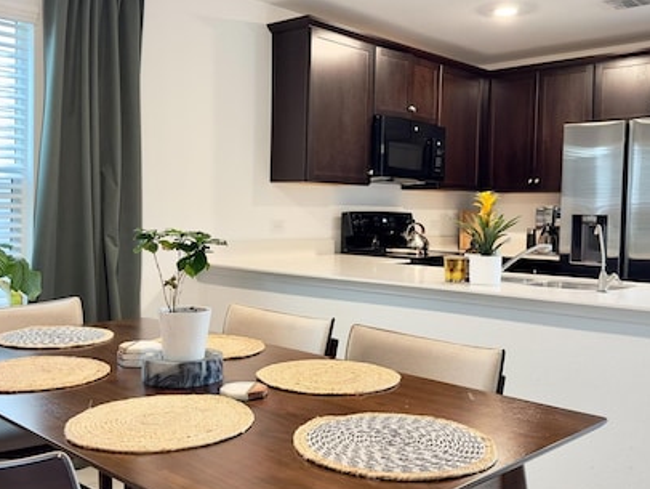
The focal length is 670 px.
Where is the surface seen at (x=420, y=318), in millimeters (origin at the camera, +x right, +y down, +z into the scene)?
(384, 296, 2700)

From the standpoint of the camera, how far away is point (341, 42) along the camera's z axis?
397 centimetres

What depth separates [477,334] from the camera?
2543mm

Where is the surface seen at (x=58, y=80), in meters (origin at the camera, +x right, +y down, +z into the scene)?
(-1.16, -0.71, 2.89)

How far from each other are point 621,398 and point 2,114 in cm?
275

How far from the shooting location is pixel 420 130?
4.49 m

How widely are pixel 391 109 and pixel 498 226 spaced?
1.97 meters

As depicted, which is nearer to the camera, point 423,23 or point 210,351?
point 210,351

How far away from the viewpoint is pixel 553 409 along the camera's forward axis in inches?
58.0

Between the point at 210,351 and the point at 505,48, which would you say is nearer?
the point at 210,351

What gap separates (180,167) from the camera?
11.7 feet

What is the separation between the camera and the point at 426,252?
4671mm

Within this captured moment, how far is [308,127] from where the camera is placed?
12.6ft

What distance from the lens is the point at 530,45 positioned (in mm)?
4809

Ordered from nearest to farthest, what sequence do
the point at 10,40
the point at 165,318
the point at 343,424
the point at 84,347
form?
the point at 343,424
the point at 165,318
the point at 84,347
the point at 10,40

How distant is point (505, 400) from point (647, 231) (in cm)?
288

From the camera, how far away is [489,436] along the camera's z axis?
1.26 meters

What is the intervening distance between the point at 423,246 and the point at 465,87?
1.22 metres

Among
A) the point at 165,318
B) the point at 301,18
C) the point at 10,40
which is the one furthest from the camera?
the point at 301,18

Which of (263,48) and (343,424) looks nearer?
(343,424)

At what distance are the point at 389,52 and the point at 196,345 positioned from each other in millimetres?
3161

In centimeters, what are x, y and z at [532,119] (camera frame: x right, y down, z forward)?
(154, -93, 493)
